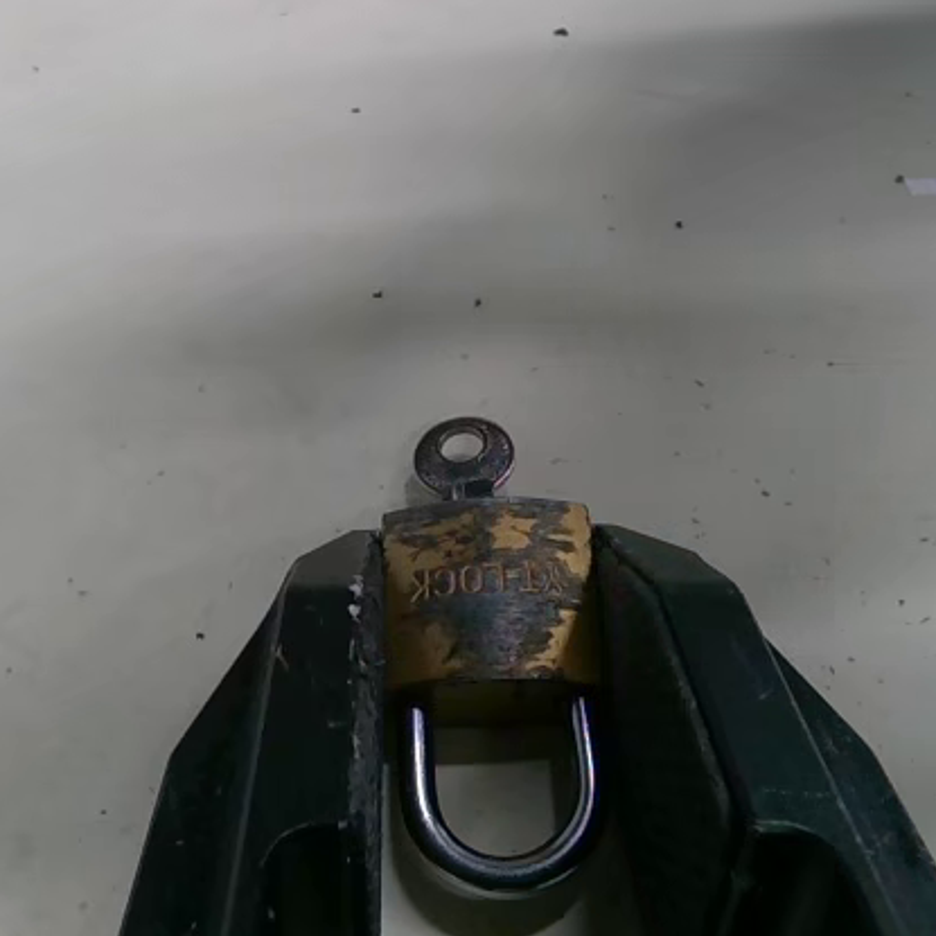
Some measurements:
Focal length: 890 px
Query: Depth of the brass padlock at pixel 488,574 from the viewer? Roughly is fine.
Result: 9 cm
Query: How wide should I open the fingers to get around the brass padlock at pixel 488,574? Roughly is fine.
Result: 2 cm
